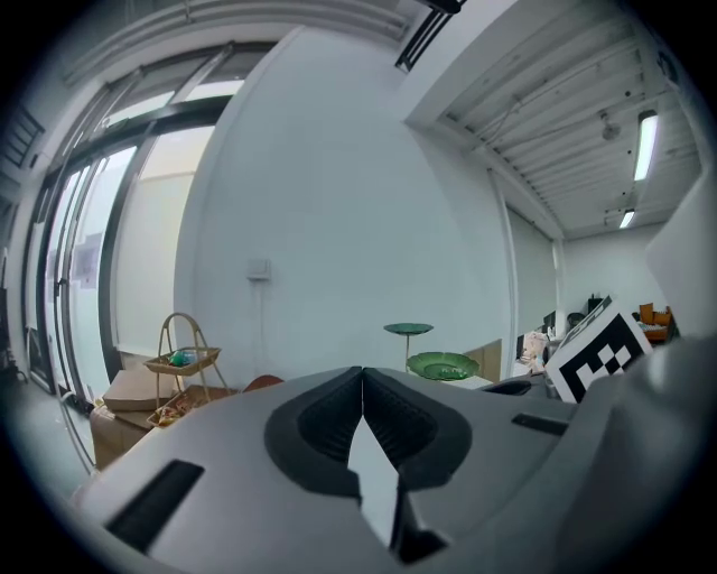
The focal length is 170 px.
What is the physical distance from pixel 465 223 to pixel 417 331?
101.2 centimetres

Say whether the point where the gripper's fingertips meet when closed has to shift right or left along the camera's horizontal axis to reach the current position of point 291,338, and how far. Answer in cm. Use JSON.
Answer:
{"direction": "left", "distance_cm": 29.2}

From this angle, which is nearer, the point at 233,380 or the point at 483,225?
the point at 233,380

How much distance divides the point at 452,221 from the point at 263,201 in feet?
3.66

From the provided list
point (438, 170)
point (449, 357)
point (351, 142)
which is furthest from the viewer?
point (438, 170)

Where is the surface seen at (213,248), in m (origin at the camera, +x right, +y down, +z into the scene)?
(-0.602, -0.146, 0.554)

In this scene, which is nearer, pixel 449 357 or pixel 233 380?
pixel 449 357

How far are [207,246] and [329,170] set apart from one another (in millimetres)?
655

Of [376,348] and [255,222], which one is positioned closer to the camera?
[255,222]

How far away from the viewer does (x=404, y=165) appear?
92.0 centimetres

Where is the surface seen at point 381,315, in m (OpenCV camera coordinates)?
(0.096, 0.149, 0.793)

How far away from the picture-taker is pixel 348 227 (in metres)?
0.76

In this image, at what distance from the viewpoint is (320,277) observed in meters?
0.71

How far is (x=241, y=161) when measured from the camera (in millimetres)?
594

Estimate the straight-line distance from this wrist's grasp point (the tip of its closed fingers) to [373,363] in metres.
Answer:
0.73

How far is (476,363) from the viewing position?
0.39 m

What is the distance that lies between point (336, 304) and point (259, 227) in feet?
1.53

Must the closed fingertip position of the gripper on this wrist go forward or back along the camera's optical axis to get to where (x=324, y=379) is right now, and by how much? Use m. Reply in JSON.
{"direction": "back", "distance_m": 0.021}

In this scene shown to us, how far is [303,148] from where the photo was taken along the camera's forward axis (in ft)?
2.30

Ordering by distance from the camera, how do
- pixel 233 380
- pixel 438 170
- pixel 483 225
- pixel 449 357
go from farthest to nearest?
pixel 483 225
pixel 438 170
pixel 233 380
pixel 449 357

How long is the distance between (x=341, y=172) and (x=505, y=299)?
1682 mm

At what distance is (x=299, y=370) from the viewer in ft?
2.12

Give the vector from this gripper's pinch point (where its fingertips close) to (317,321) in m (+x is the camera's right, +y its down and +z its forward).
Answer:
(-0.191, 0.102, 0.580)

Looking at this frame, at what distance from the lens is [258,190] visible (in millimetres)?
626

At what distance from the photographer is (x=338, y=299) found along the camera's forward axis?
0.73 metres

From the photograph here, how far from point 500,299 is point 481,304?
1.140 feet

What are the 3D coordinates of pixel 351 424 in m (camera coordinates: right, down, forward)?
(-0.006, 0.089, 0.089)
